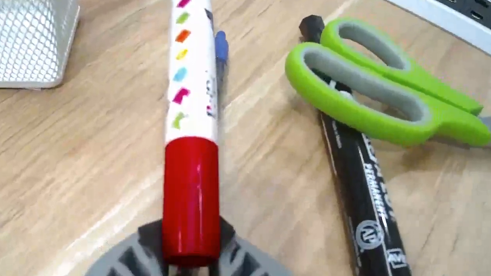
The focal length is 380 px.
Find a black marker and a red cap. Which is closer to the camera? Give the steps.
Black marker: pixel (383, 275), depth ≈ 12.4 cm
Red cap: pixel (191, 218), depth ≈ 9.9 cm
Comparison: 9.9 < 12.4
Closer: red cap
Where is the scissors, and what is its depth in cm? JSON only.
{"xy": [431, 108], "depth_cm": 16.2}
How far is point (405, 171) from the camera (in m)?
0.171
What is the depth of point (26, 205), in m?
0.150
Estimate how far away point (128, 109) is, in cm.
18.5
